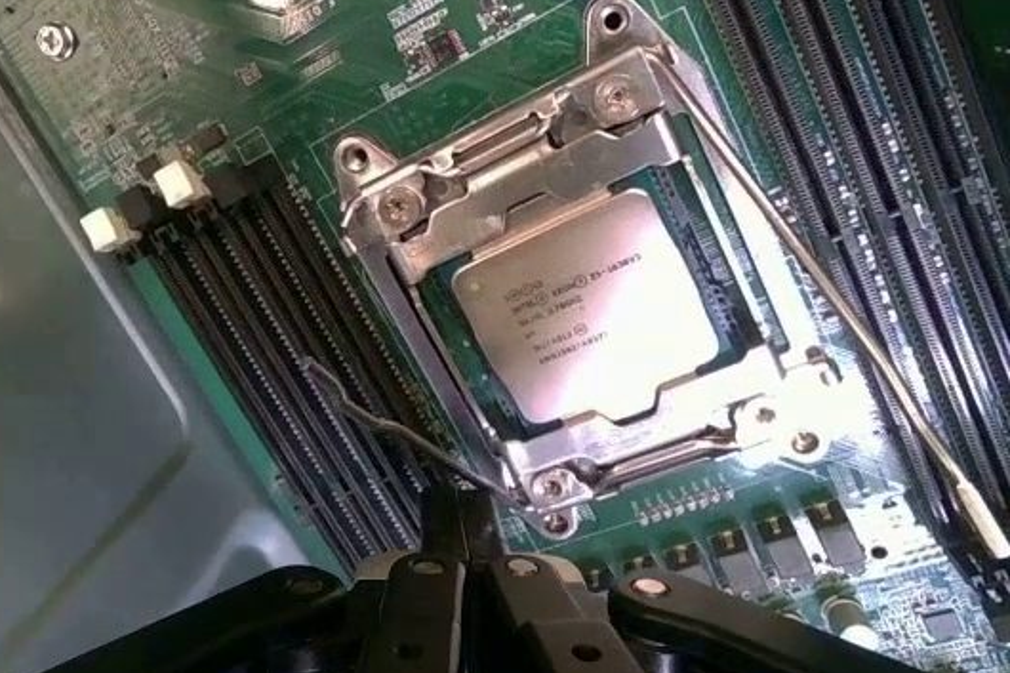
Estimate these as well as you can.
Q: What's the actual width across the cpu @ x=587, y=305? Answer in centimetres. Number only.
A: 4
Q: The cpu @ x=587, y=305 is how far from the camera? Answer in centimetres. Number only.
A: 15
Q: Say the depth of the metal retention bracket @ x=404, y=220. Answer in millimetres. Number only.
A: 150
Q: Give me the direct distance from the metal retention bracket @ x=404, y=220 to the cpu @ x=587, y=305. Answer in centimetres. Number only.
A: 4
